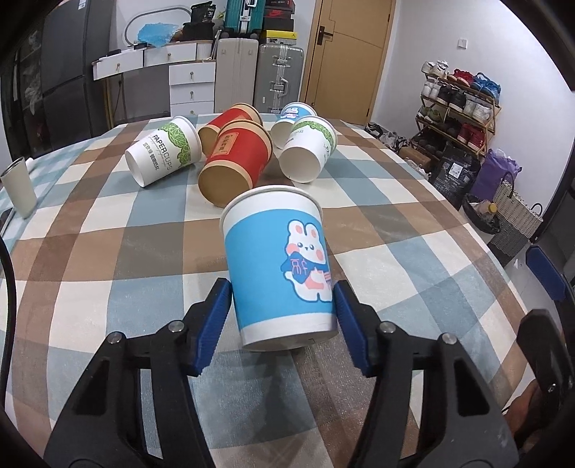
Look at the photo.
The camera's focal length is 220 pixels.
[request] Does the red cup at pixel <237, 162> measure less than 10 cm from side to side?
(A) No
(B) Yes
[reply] B
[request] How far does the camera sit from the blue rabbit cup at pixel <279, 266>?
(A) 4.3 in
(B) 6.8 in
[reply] A
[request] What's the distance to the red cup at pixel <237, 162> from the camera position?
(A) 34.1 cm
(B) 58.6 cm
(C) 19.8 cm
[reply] C
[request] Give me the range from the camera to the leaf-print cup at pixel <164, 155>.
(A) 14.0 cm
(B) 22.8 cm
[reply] B
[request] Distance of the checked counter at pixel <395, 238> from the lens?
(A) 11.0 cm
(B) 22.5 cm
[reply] B
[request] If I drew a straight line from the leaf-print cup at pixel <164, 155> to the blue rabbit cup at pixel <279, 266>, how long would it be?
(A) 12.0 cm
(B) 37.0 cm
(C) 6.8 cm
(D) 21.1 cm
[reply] D
